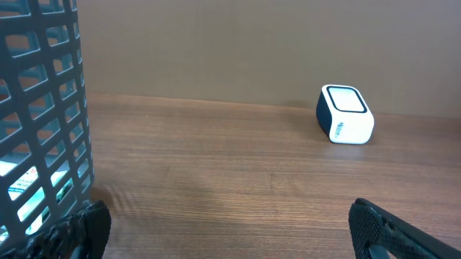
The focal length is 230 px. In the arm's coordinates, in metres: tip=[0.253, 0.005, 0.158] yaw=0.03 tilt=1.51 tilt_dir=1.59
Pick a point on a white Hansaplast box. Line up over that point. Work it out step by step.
White Hansaplast box: at (344, 116)
Where the gripper would land: below the image
Offset right in the image ≈ 0.235 m
Offset up in the image ≈ 0.347 m
Image right, in the arm's axes = (cos(yaw), sin(yaw)) = (cos(0.03), sin(0.03)) = (1.000, 0.030)
Image up, in the arm's axes = (-sin(yaw), cos(yaw)) = (-0.030, 1.000)
Move = offset right × image right + offset up × image up = 0.235 × (1.000, 0.030) + 0.347 × (-0.030, 1.000) = (0.225, 0.354) m
Target = tip + move = (0.253, 0.005) + (0.225, 0.354) = (0.478, 0.359) m
Distance to move = √(0.225² + 0.354²) = 0.419 m
Lined up before the move (within 0.02 m)? 0.419 ≥ 0.02, so no
